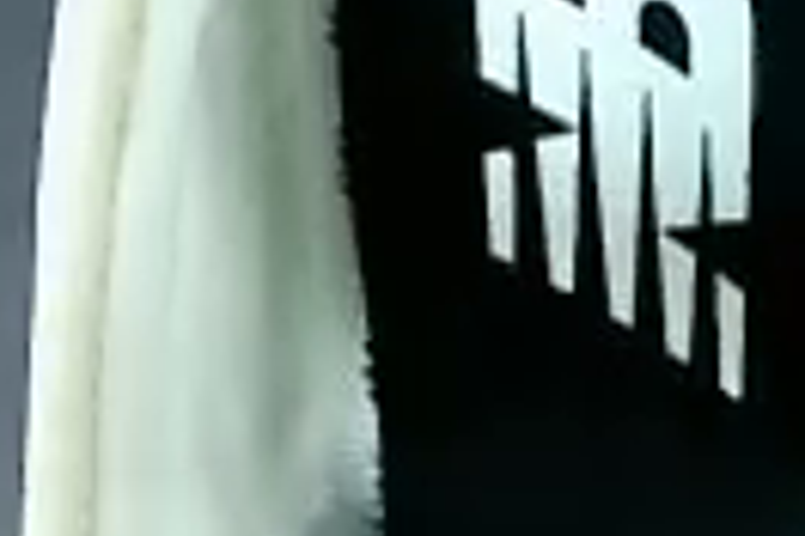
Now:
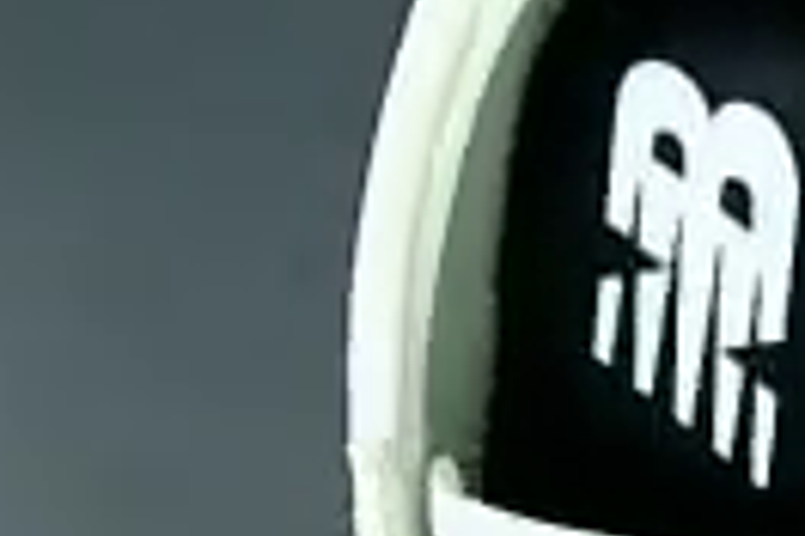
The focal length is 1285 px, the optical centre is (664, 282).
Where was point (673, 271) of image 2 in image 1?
[584, 132]
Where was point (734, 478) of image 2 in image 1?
[700, 386]
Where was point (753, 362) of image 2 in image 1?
[708, 246]
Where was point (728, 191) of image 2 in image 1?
[650, 19]
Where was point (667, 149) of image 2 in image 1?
out of view
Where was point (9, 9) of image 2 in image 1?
out of view
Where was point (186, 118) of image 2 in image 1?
out of view
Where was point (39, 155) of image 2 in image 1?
out of view
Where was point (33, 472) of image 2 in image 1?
out of view
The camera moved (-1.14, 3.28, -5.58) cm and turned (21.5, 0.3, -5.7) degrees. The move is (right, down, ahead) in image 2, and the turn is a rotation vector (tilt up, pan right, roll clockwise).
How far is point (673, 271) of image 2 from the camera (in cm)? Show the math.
Match in image 1: (584, 132)
Lens distortion: small
Without the rotation = (584, 132) rotated by (-21.5, -0.3, 5.7) degrees = (566, 614)
Parallax in y = 614 - 271 = 343 px
Pixels from centre = 614 - 282 = 332 px
Depth = (focal length * move down - pixels from centre * move ahead) / parallax = (1285 * 3.28 - 332 * (-5.58)) / 343 = (4214.8 - (-1852.56)) / 343 = 6067.36 / 343 = 17.7 cm
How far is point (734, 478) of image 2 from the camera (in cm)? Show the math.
Match in image 1: (700, 386)
Lens distortion: small
Without the rotation = (700, 386) rotated by (-21.5, -0.3, 5.7) degrees = (659, 915)
Parallax in y = 915 - 478 = 437 px
Pixels from centre = 915 - 282 = 633 px
Depth = (focal length * move down - pixels from centre * move ahead) / parallax = (1285 * 3.28 - 633 * (-5.58)) / 437 = (4214.8 - (-3532.14)) / 437 = 7746.94 / 437 = 17.7 cm
